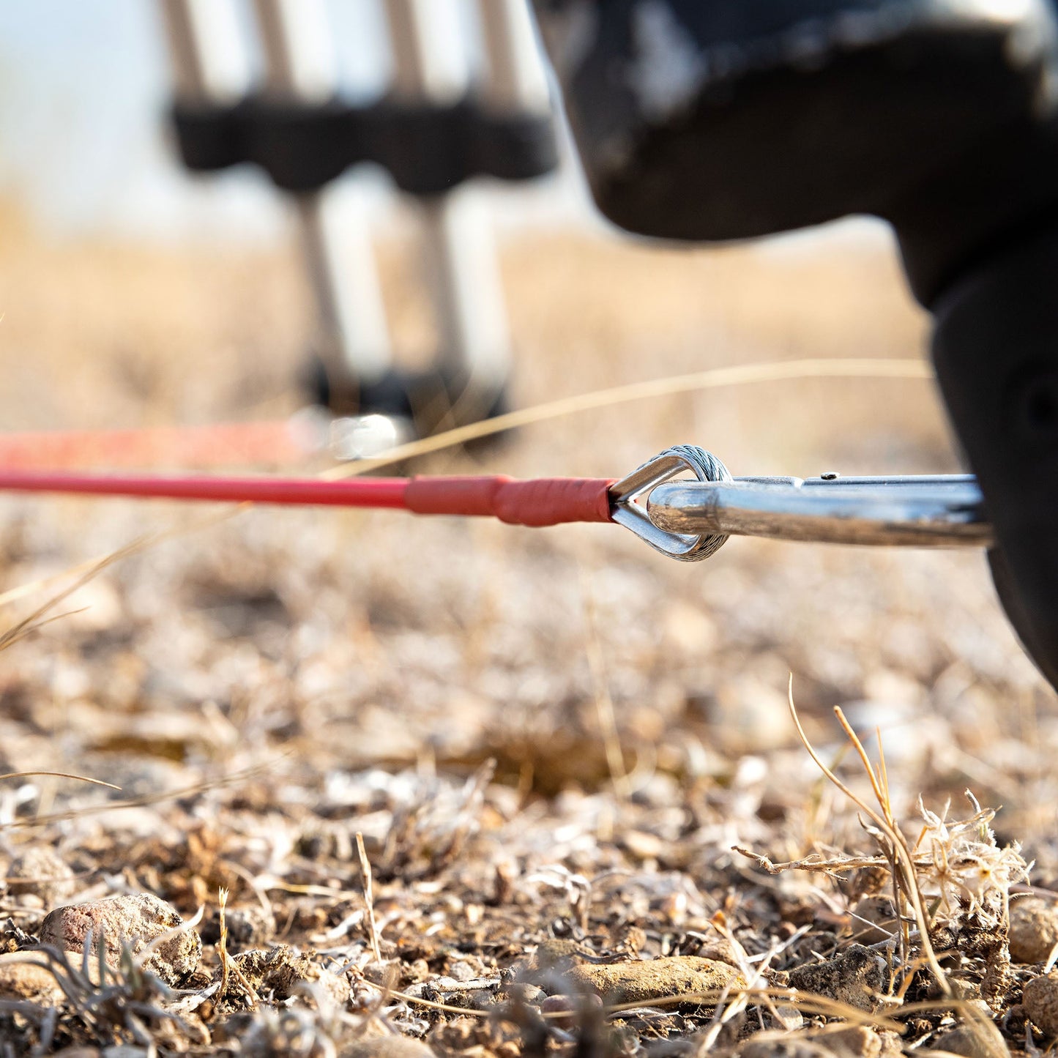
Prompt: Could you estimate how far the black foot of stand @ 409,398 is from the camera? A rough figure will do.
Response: I'd estimate 47 centimeters.

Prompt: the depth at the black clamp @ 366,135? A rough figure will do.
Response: Close to 46 centimeters.

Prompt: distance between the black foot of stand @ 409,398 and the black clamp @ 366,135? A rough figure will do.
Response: About 8 centimeters apart.

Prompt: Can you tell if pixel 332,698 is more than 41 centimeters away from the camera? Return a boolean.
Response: False

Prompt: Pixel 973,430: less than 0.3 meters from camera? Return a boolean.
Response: True

